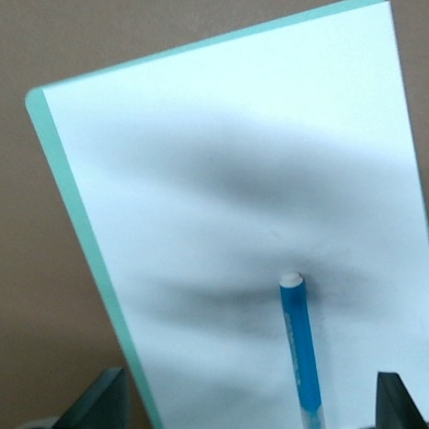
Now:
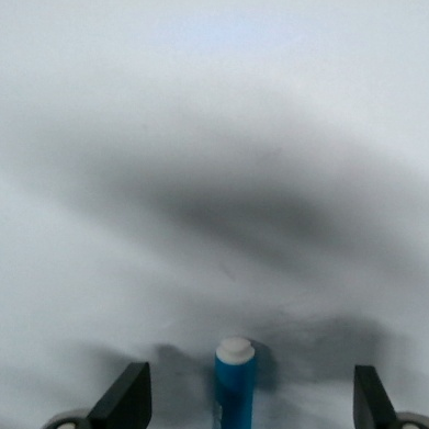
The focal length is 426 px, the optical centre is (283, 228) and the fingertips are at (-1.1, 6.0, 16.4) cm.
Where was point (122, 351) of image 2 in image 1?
[219, 285]
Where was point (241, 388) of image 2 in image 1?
[299, 304]
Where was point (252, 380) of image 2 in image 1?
[305, 298]
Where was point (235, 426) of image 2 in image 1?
[300, 328]
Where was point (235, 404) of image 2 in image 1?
[297, 314]
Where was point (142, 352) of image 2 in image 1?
[233, 287]
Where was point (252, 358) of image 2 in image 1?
[302, 283]
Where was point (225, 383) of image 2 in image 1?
[288, 302]
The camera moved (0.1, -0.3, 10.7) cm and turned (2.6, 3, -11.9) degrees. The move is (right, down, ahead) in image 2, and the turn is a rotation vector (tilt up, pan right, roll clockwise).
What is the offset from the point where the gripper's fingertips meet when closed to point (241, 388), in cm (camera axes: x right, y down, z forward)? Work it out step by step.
In image 1: (299, 304)
Lens distortion: small
With the camera's turn undone = (299, 304) rotated by (-2.6, -3, 11.9) degrees = (259, 323)
Parallax in y = 323 - 388 = -65 px
Pixels from centre = 323 - 228 = 95 px
Depth = (focal length * move down - pixels from centre * move ahead) / parallax = (426 * (-0.3) - 95 * 10.7) / (-65) = (-127.8 - 1016.5) / (-65) = -1144.3 / (-65) = 17.6 cm
Right of the camera = (x - centre x) * depth / focal length = (241 - 283) * 17.6 / 426 = -1.7 cm
Down from the camera = (y - centre y) * depth / focal length = (388 - 228) * 17.6 / 426 = 6.6 cm
Offset = (right, down, depth) - fingertips = (-1.7, 6.6, 17.6) - (-1.1, 6.0, 16.4) = (-0.6, 0.6, 1.2) cm
If I closed now, would that point be between the fingertips? maybe
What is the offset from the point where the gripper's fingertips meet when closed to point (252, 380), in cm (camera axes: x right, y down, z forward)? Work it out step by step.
In image 1: (305, 298)
Lens distortion: small
With the camera's turn undone = (305, 298) rotated by (-2.6, -3, 11.9) degrees = (266, 319)
Parallax in y = 319 - 380 = -61 px
Pixels from centre = 319 - 228 = 91 px
Depth = (focal length * move down - pixels from centre * move ahead) / parallax = (426 * (-0.3) - 91 * 10.7) / (-61) = (-127.8 - 973.7) / (-61) = -1101.5 / (-61) = 18.1 cm
Right of the camera = (x - centre x) * depth / focal length = (252 - 283) * 18.1 / 426 = -1.3 cm
Down from the camera = (y - centre y) * depth / focal length = (380 - 228) * 18.1 / 426 = 6.5 cm
Offset = (right, down, depth) - fingertips = (-1.3, 6.5, 18.1) - (-1.1, 6.0, 16.4) = (-0.2, 0.5, 1.7) cm
If I closed now, would that point be between the fingertips? no
